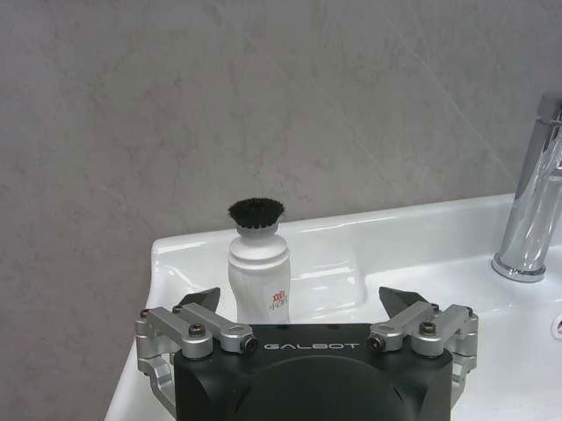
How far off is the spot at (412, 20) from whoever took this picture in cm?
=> 33.6
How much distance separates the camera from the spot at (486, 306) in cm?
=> 34.1
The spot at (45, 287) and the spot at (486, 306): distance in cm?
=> 46.2
